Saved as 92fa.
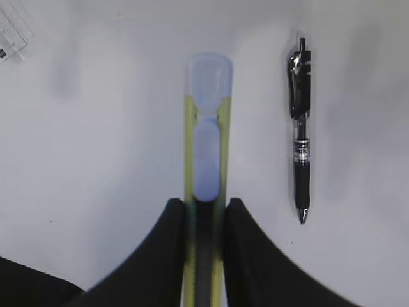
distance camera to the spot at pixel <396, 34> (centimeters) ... 22.8
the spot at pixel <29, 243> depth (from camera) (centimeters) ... 26.8
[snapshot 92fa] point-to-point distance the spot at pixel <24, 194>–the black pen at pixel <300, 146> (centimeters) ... 22.3
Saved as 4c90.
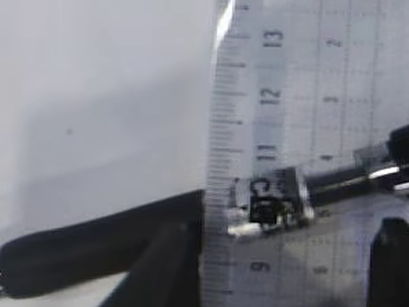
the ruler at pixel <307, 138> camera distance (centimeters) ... 12.9
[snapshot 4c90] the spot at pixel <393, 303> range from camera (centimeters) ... 9.6
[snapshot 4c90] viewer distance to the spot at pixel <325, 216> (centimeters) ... 12.6
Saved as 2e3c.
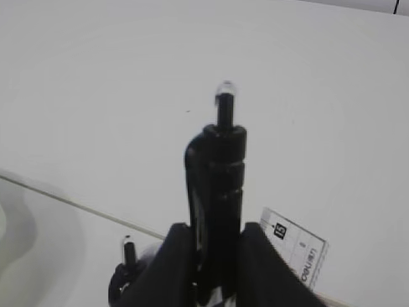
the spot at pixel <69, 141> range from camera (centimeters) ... 42.9
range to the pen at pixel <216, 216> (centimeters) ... 10.4
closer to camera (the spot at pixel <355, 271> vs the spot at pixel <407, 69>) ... spot at pixel <355, 271>
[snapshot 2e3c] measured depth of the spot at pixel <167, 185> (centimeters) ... 37.5
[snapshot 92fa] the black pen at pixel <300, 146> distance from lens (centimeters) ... 23.9
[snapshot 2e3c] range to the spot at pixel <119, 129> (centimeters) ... 44.6
